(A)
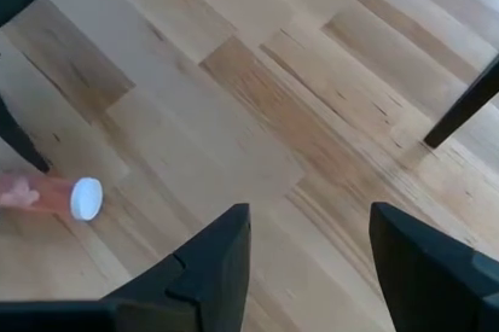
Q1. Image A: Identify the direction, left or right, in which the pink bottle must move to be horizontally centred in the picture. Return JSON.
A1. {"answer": "right"}

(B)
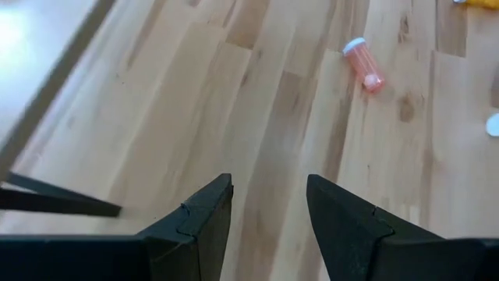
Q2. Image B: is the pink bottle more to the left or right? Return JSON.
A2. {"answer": "right"}

